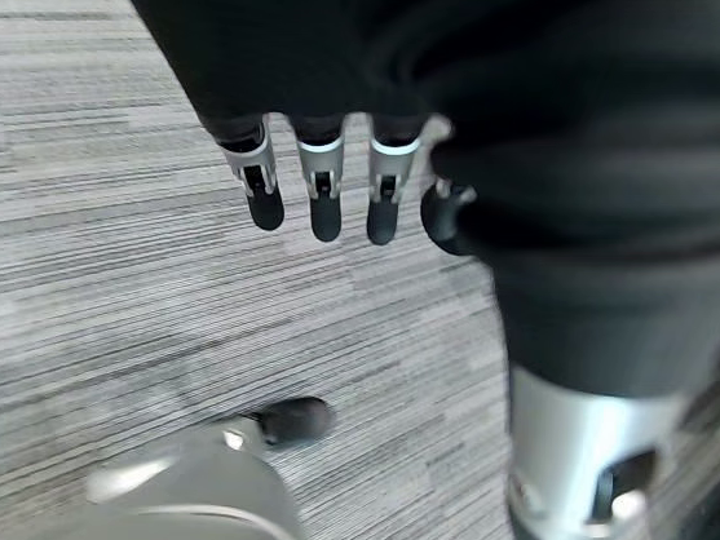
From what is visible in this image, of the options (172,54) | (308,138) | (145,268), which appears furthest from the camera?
(145,268)

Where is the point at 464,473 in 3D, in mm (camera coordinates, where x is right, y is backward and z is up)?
(175, -644, -341)

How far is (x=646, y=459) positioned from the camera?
2.76 inches

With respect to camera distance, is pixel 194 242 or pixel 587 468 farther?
pixel 194 242

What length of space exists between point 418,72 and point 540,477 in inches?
3.23

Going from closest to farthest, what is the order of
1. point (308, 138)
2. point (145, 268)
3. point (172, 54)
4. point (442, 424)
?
point (172, 54)
point (308, 138)
point (145, 268)
point (442, 424)

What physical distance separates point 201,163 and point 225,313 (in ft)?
0.723

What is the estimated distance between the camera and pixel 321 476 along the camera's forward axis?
22.12 inches

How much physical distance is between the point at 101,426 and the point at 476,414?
549 millimetres

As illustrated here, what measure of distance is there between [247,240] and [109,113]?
0.240m

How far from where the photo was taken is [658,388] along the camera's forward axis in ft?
0.199

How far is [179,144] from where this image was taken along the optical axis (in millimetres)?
608

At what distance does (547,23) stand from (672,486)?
1.146 metres

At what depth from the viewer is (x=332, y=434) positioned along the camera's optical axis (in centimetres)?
58.2

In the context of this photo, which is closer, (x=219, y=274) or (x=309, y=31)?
(x=309, y=31)

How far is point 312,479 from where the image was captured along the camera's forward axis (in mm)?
557

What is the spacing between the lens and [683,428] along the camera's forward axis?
35.06 inches

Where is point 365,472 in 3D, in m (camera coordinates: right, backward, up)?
(0.008, -0.586, -0.303)

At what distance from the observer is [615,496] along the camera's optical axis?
2.95 inches

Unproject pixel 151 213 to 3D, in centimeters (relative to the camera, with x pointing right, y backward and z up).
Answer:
(-27.8, -57.2, 7.4)

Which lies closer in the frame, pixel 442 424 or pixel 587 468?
pixel 587 468

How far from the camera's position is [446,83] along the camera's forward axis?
0.205 ft

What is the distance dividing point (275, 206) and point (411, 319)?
521 mm
